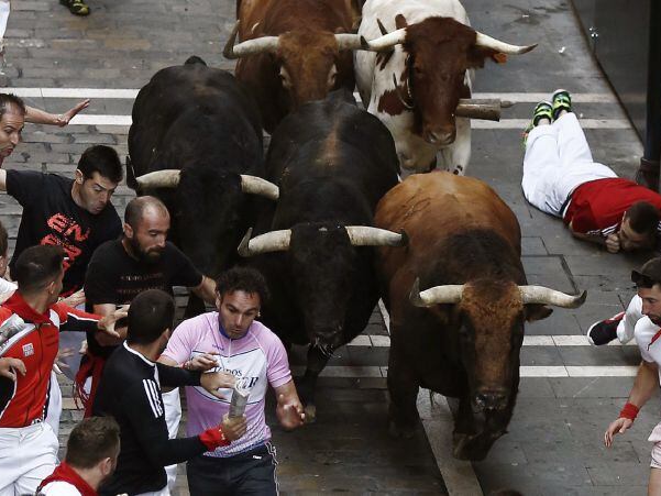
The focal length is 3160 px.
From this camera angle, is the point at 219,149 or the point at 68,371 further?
the point at 219,149

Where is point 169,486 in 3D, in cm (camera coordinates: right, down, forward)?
(-92, 137, 1819)

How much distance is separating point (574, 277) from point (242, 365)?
10148 millimetres

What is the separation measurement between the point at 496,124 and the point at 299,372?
9514mm

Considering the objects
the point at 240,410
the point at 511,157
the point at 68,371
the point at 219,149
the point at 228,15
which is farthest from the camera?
the point at 228,15

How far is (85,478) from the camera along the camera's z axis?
1375cm

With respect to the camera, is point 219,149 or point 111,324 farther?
point 219,149

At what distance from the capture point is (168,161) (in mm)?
23134

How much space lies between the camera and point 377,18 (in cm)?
2806

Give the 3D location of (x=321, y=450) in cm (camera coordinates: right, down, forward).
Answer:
(-6, 137, 2139)

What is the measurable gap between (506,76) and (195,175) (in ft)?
40.8

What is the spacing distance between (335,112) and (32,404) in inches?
327

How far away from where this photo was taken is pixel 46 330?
1635 cm

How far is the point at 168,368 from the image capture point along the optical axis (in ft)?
52.1

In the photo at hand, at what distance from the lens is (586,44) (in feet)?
118

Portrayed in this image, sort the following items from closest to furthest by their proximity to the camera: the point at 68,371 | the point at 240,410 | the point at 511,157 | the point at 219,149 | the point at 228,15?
the point at 240,410
the point at 68,371
the point at 219,149
the point at 511,157
the point at 228,15

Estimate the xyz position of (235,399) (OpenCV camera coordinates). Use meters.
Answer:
(-0.45, 0.73, 15.20)

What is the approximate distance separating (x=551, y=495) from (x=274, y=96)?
7.70 meters

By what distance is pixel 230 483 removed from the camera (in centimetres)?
1677

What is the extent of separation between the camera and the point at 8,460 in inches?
639

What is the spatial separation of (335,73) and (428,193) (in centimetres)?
465

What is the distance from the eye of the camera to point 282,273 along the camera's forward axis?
2136cm
